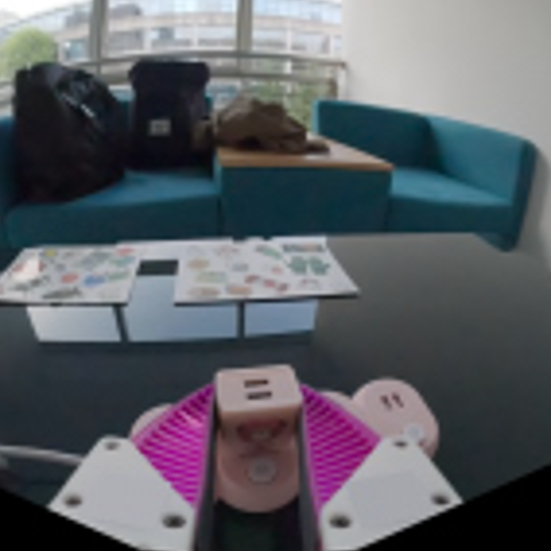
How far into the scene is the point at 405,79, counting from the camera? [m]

1.703

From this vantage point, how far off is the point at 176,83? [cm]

107.2

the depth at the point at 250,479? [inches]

6.3

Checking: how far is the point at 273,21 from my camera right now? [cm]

235.8

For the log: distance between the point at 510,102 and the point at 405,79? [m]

0.886

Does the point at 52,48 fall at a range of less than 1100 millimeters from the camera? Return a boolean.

false

